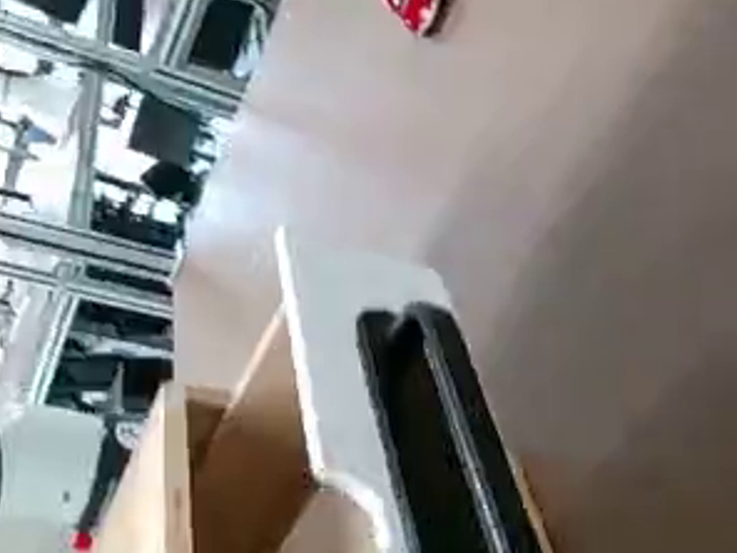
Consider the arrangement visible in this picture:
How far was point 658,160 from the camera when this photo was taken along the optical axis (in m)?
0.508

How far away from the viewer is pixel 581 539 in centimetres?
48.7

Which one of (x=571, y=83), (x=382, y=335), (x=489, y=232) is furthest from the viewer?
(x=489, y=232)

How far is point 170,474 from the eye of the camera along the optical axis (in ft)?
1.448

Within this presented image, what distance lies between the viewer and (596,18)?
602mm

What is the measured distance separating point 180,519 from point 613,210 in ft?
0.926

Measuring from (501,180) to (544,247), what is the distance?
88 millimetres

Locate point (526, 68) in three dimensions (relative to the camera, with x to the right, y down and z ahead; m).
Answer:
(0.112, -0.147, 0.675)

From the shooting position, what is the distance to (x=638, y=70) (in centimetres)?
54.6

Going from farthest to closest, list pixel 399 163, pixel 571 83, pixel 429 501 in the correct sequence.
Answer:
pixel 399 163
pixel 571 83
pixel 429 501

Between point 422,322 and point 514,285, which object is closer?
point 422,322

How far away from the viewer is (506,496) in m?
0.288

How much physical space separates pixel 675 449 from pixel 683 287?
3.15 inches

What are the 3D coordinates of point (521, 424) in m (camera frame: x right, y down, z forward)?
(0.091, 0.088, 0.566)

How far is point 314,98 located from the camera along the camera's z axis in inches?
44.69

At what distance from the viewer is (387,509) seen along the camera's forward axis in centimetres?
31.0

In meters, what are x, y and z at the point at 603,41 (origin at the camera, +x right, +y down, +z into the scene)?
(0.146, -0.146, 0.588)

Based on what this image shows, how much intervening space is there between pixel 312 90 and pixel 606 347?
721 mm

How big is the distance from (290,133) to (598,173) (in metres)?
0.691

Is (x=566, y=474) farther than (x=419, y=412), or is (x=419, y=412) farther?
(x=566, y=474)

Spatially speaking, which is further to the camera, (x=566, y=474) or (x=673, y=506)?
(x=566, y=474)

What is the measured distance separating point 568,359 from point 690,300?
0.100 metres

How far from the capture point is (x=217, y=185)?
4.925 ft
